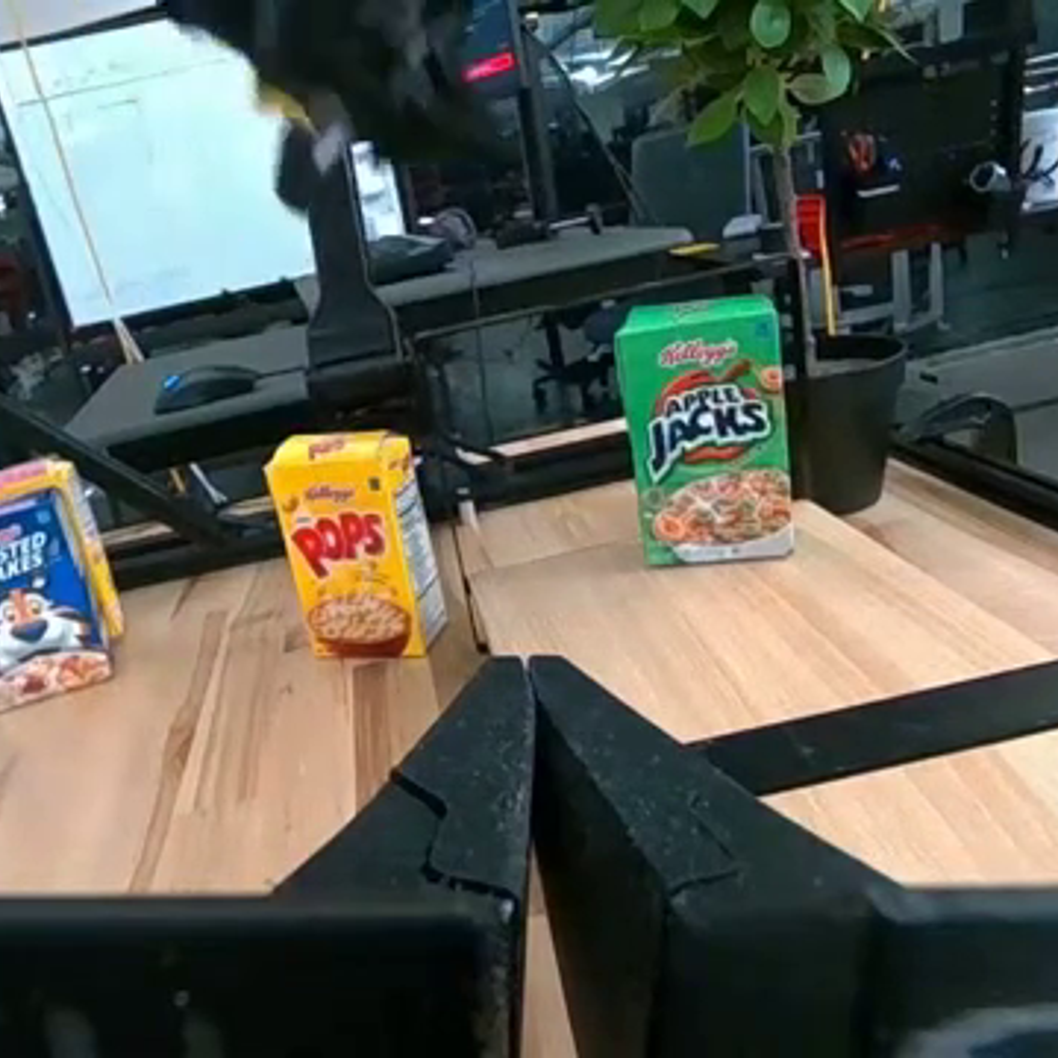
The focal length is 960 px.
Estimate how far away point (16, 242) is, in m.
3.619
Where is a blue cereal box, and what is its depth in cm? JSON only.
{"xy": [19, 574], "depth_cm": 57.3}
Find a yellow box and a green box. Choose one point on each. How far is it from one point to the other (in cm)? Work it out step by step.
Yellow box: at (357, 539), depth ≈ 53.8 cm
Green box: at (697, 351), depth ≈ 44.7 cm
Difference in the image plane ≈ 19.0 cm
Depth difference = 53.8 − 44.7 = 9.1 cm
Distance = √(difference in the image plane² + depth difference²) = √(19.0² + 9.1²) = 21.1 cm
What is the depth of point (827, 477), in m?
0.613
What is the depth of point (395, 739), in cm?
47.8
